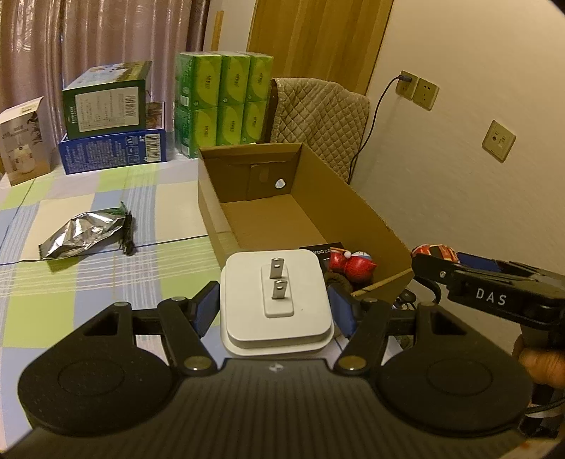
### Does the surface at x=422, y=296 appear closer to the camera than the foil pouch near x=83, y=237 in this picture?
No.

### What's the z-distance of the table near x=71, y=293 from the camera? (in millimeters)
About 309 mm.

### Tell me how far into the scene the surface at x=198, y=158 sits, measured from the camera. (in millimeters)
About 425 mm.

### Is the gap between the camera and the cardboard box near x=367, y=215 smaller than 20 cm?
No.

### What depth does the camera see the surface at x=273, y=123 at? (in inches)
About 31.0 in.

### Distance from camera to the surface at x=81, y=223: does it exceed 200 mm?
Yes.

